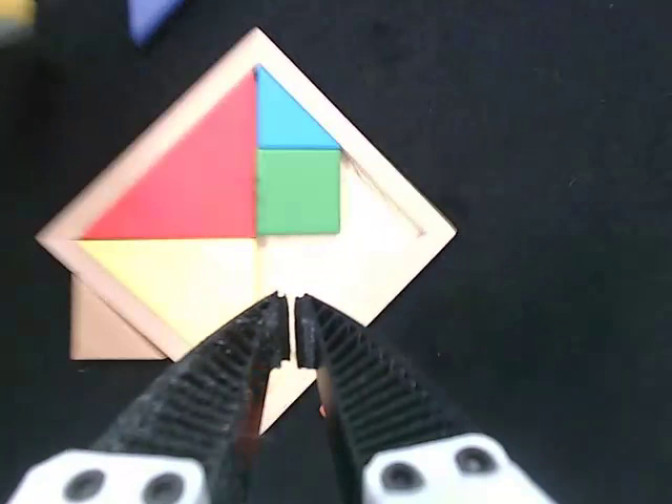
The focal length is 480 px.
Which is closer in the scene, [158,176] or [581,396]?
[158,176]

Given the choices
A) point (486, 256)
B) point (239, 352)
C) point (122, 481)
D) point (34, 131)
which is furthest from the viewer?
point (486, 256)

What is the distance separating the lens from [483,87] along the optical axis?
8.48 inches

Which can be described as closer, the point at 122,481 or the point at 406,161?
the point at 122,481

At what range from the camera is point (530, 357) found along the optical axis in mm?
225

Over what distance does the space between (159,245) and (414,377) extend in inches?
5.27

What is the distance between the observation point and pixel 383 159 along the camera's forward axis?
0.207 meters

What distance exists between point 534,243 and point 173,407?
184mm

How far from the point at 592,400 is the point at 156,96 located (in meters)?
0.242

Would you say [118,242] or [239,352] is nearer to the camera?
[239,352]

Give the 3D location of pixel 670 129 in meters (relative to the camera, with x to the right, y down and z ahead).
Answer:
(0.164, -0.056, 0.230)

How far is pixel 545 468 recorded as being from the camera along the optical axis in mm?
228

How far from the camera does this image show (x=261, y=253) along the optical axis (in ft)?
0.668

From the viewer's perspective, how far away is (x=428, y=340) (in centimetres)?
21.7

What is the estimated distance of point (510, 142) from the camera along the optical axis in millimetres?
218

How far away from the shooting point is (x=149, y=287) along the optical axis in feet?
0.642

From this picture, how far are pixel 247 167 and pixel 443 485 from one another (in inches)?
6.05

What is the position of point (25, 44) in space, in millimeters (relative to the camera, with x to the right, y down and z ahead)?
(-119, -79, 187)

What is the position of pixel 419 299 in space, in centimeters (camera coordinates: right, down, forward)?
(4.1, 2.5, 21.6)

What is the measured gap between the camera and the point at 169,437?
0.083 m

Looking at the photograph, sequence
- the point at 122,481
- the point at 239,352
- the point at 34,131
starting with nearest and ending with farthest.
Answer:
the point at 122,481
the point at 239,352
the point at 34,131

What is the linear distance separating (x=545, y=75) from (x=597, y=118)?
0.033m

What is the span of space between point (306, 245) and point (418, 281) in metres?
0.054
